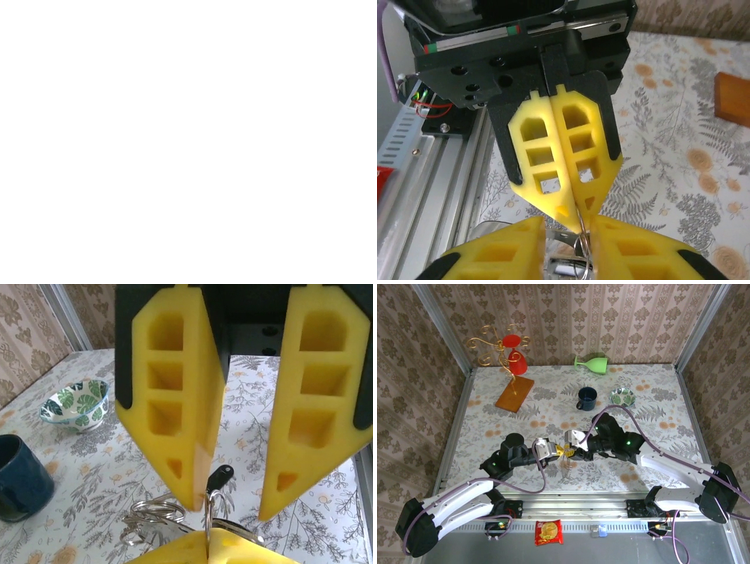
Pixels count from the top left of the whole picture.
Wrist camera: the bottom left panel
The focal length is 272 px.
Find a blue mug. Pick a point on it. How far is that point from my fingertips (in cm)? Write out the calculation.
Where the fingertips would meet: pixel (208, 543), depth: about 9.4 cm
Blue mug: pixel (10, 475), depth: about 31.6 cm
Ahead = object depth - fingertip depth = 31.6 - 9.4 = 22.2 cm
Right of the fingertips: about -22.9 cm
Down from the fingertips: about 0.2 cm
Straight-line distance = sqrt(ahead^2 + right^2 + down^2) = sqrt(22.2^2 + (-22.9)^2 + 0.2^2) = 31.9 cm
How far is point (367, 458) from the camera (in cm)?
33.0
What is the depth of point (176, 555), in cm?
7.3
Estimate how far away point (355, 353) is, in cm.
6.4
